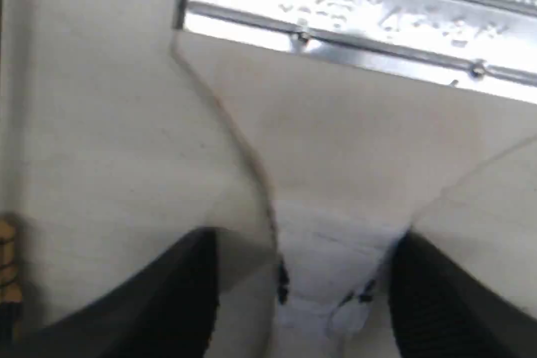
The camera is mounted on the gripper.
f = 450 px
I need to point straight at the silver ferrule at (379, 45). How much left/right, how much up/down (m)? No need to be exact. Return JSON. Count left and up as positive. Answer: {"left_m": -0.02, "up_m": 0.06}
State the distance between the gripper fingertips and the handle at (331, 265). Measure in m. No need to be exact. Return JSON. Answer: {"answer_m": 0.01}
